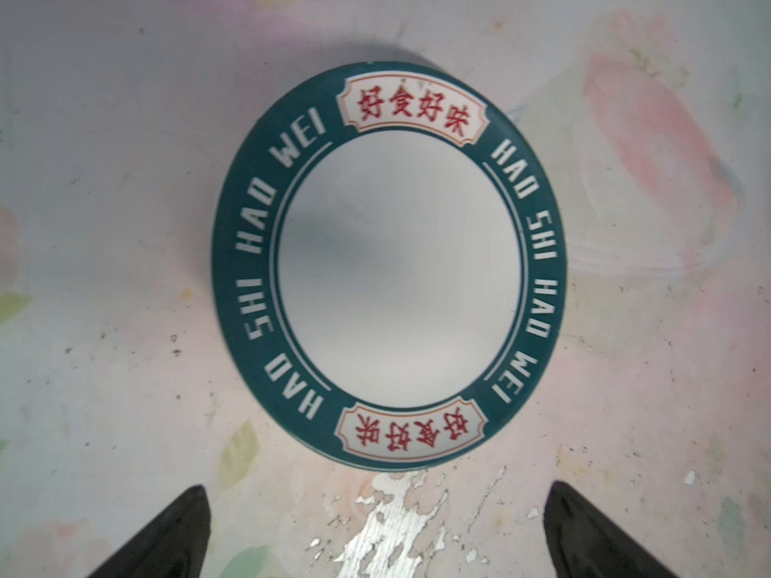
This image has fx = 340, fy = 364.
Query: I'm about to grab the frontmost plate at x=389, y=239. How wide is it?
A: 33.7 cm
B: 18.2 cm
C: 62.6 cm
Result: B
Query: what is distance of the frontmost plate at x=389, y=239 to the camera
A: 19.3 cm
B: 72.2 cm
C: 30.0 cm
D: 46.5 cm
Result: A
